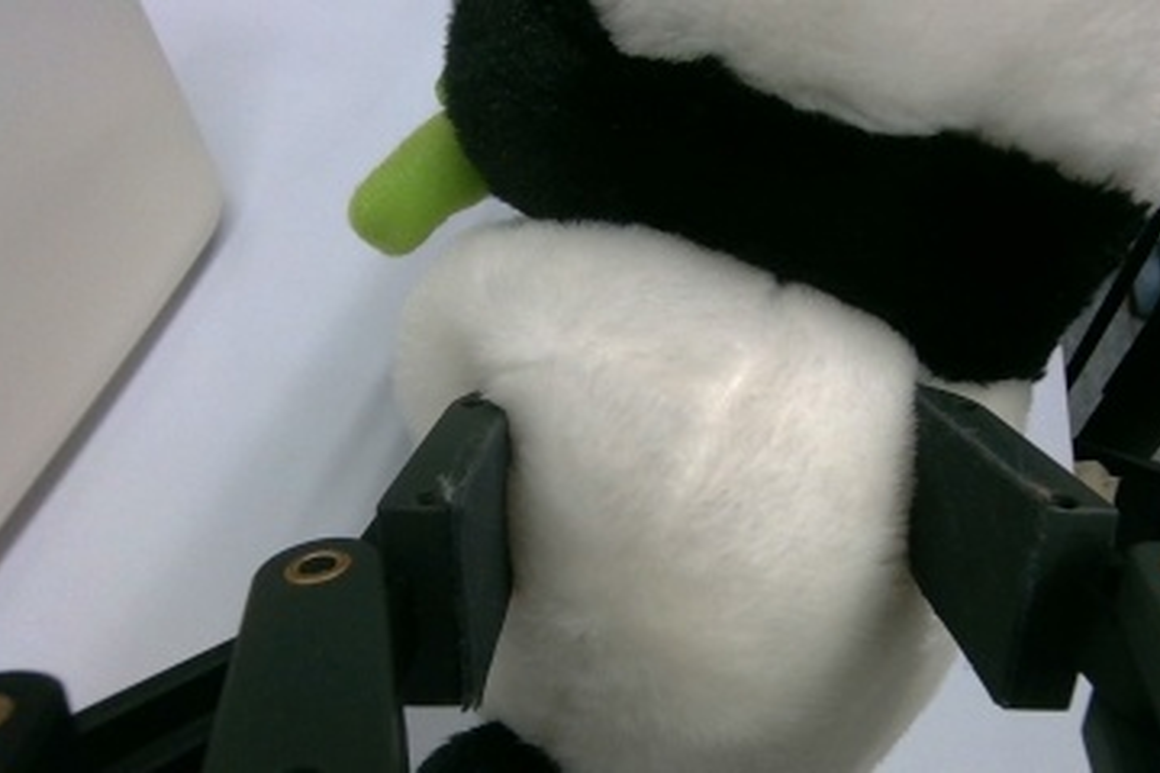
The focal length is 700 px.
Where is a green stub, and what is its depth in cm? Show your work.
Position in the image: (426, 185)
Endpoints: (389, 158), (437, 222)
Size in pixels = sqrt((437 - 389)**2 + (222 - 158)**2) = 80 px
Real size ~ 1.4 cm
Depth = focal length * real size / size in pixels = 700 * 1.4 / 80 = 12.2 cm
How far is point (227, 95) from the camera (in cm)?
29.6
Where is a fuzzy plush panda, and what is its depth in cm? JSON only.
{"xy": [836, 188], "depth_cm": 10.9}
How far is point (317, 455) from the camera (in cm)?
20.9
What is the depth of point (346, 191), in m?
0.271
